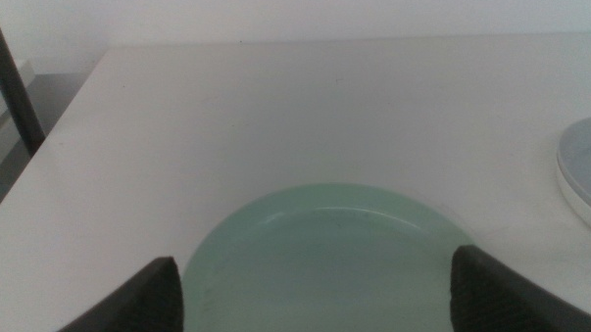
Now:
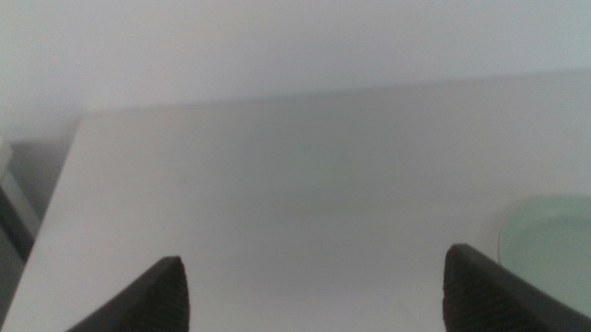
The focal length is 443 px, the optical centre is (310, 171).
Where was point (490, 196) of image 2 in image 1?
[545, 121]
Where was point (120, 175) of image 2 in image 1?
[141, 92]
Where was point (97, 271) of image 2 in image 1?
[108, 164]
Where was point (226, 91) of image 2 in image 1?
[258, 29]
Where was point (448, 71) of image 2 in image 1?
[493, 20]
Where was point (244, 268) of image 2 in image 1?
[268, 168]
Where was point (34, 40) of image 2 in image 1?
out of view
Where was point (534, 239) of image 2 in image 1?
out of view
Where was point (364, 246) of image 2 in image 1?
[402, 156]
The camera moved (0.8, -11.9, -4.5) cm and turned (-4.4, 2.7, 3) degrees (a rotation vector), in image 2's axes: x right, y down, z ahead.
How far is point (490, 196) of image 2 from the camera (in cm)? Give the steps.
In image 1: (545, 121)
Lens distortion: small
Corrected for the turn = (545, 121) rotated by (4.4, -2.7, -3) degrees = (518, 76)
Disparity in y = 76 - 196 = -120 px
Pixels from centre = 76 - 171 = -95 px
Depth = (focal length × move down - pixels from centre × move ahead) / disparity = (443 × (-11.9) - (-95) × (-4.5)) / (-120) = (-5271.7 - 427.5) / (-120) = -5699.2 / (-120) = 47.5 cm
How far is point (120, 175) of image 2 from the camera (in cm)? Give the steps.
In image 1: (141, 92)
Lens distortion: small
Corrected for the turn = (141, 92) rotated by (4.4, -2.7, -3) degrees = (109, 64)
Disparity in y = 64 - 175 = -111 px
Pixels from centre = 64 - 171 = -107 px
Depth = (focal length × move down - pixels from centre × move ahead) / disparity = (443 × (-11.9) - (-107) × (-4.5)) / (-111) = (-5271.7 - 481.5) / (-111) = -5753.2 / (-111) = 51.8 cm
